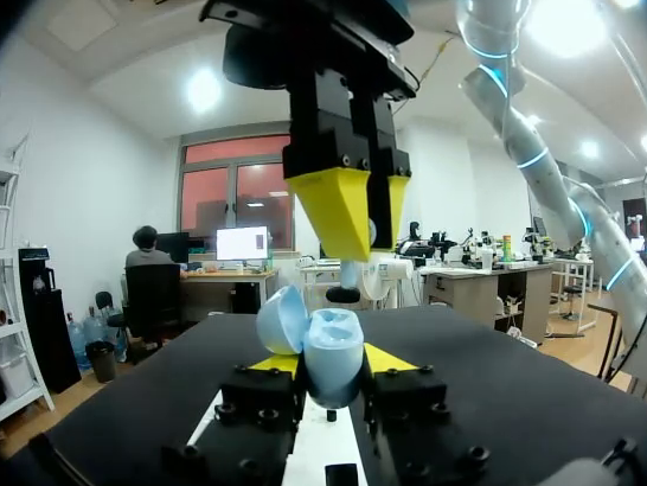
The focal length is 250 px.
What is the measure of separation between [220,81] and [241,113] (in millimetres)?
652

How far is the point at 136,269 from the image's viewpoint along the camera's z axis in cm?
131.9

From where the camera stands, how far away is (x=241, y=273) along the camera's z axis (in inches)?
80.07

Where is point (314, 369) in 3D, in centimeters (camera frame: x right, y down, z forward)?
(-0.4, 5.2, 9.4)

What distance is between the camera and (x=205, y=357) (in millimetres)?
365

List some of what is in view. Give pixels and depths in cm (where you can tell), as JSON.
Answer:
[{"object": "small pale earbud", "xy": [346, 281]}, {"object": "case", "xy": [328, 351], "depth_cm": 9.2}]

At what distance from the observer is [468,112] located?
2.33 m

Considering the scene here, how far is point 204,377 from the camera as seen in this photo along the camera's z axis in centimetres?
29.4

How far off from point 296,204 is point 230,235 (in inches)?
34.00

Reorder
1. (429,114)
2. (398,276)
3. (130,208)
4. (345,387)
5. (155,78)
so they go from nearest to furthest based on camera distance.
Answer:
(345,387)
(398,276)
(155,78)
(130,208)
(429,114)

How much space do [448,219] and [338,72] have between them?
2.86 meters

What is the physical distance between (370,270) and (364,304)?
0.86 m

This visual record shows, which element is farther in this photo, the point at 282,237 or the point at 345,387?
the point at 282,237

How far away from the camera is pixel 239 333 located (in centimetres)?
50.0

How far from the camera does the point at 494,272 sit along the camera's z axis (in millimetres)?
1320

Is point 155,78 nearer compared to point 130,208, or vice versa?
point 155,78

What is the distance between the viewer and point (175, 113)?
86.47 inches

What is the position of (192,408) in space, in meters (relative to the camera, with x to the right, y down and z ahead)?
(-0.155, 0.190, 0.214)
